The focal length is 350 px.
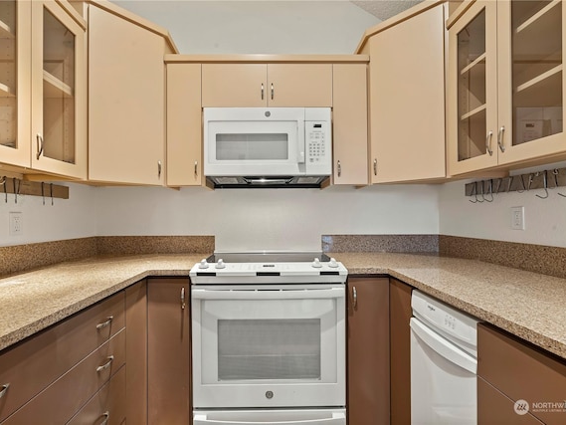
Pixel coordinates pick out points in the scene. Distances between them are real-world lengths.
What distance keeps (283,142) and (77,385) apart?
4.71 feet

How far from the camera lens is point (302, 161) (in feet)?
6.28

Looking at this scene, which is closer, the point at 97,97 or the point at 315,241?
the point at 97,97

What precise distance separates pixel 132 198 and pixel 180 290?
93cm

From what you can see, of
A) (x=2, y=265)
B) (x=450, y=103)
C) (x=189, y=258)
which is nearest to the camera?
(x=2, y=265)

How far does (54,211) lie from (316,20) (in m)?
2.08

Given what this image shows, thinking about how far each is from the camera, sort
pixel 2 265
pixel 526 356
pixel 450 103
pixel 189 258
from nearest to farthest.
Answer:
pixel 526 356
pixel 2 265
pixel 450 103
pixel 189 258

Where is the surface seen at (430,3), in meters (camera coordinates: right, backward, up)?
(0.75, -1.82, 1.07)

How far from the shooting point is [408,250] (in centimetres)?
238

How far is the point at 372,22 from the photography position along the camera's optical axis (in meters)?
2.46

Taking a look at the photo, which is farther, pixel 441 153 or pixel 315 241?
pixel 315 241

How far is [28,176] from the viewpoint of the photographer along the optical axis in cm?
165

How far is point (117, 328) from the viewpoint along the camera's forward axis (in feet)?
4.60

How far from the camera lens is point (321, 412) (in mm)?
1708

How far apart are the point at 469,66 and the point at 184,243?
1878 mm

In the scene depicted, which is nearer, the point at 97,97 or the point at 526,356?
the point at 526,356

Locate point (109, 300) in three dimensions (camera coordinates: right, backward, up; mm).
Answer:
(-673, -1329, -340)

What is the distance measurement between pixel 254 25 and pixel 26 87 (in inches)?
62.9

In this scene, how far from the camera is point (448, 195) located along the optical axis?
90.3 inches

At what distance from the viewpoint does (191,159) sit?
1.99 meters

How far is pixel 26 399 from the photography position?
85cm

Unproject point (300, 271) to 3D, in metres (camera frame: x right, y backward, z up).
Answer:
(0.09, -1.72, -0.29)

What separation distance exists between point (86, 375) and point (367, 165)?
169 centimetres
